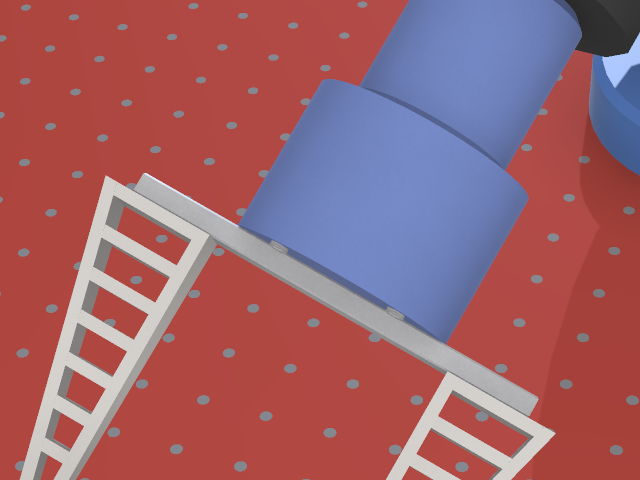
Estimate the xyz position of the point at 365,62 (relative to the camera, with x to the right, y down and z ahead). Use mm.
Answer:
(22, -86, 891)

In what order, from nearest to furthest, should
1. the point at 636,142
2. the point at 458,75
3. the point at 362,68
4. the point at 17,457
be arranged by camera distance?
the point at 458,75 → the point at 17,457 → the point at 636,142 → the point at 362,68

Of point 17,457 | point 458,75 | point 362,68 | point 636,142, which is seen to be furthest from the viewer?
point 362,68

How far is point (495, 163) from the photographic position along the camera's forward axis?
1.526ft

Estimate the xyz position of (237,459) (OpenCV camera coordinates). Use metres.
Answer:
(-0.032, 0.085, 0.713)

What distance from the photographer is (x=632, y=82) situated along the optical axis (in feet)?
2.681

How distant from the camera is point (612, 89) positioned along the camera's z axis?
81.6 centimetres

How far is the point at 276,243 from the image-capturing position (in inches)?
18.33

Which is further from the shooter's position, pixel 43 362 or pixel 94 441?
pixel 43 362

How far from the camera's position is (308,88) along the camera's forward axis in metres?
0.878

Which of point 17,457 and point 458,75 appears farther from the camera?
point 17,457

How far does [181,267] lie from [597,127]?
0.396 m

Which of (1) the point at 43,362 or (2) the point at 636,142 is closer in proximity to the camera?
(1) the point at 43,362

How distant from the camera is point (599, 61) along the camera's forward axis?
83.1 cm

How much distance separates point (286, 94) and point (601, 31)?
0.396m

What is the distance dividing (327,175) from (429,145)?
0.027 m

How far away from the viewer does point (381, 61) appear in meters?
0.483

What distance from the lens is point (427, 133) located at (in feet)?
1.508

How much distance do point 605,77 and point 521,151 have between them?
51 mm

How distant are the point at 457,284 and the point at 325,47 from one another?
1.460 ft

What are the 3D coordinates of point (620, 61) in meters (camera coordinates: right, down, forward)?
(0.135, -0.080, 0.828)

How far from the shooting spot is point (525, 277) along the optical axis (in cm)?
78.0

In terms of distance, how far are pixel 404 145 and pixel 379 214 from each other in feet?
0.061
